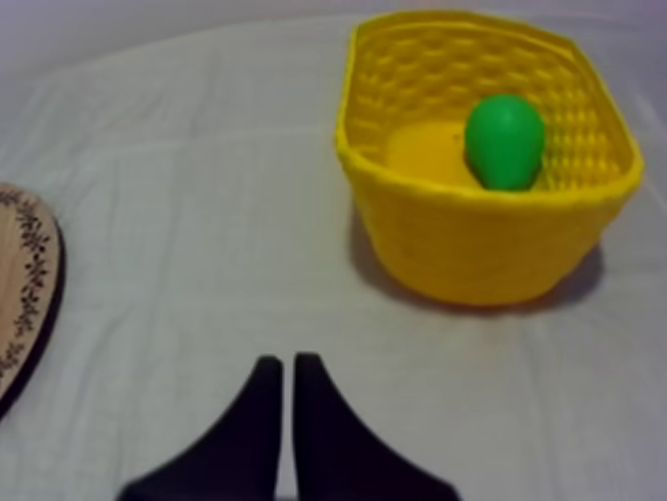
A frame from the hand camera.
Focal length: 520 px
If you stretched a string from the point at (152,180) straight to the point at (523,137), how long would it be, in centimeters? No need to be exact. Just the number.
29
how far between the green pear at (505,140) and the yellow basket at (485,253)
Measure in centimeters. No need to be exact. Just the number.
13
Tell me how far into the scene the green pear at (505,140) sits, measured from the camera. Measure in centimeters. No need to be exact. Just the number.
35
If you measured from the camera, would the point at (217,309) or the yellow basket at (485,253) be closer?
yellow basket at (485,253)
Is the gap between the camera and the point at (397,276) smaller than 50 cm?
Yes
